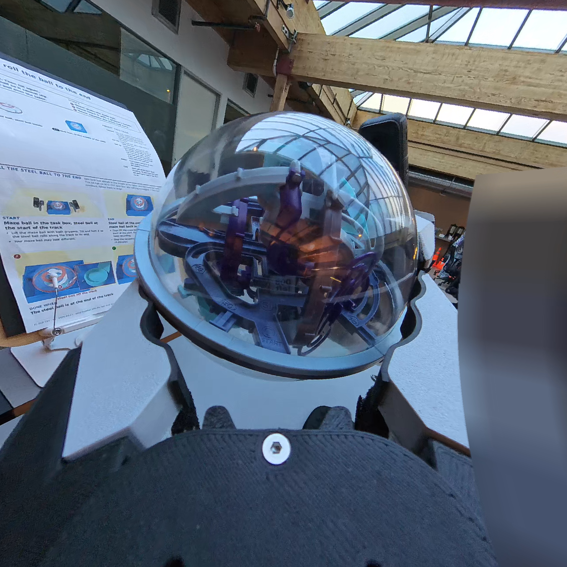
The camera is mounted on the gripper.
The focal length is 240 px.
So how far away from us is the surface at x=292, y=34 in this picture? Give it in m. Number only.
3.882
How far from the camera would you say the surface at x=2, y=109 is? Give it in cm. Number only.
34.0
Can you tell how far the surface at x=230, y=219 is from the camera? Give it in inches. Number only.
4.0
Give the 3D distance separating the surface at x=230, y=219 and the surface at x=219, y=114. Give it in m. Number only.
6.090
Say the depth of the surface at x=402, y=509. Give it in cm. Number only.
4.2
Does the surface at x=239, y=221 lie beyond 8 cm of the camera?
yes
